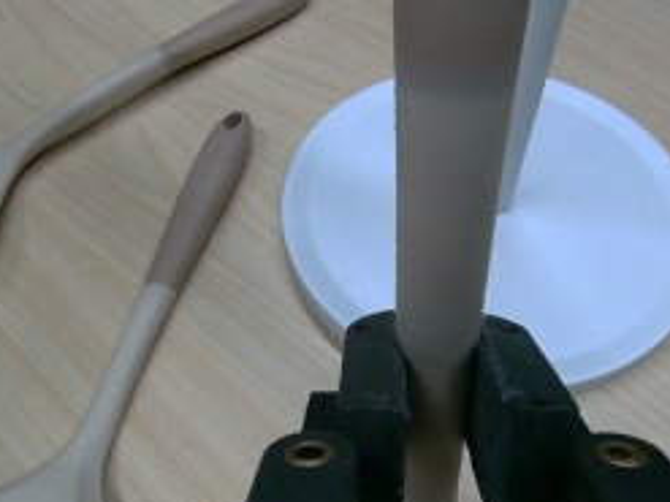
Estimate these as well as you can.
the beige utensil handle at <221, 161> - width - 2.1 cm
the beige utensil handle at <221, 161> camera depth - 30.0 cm
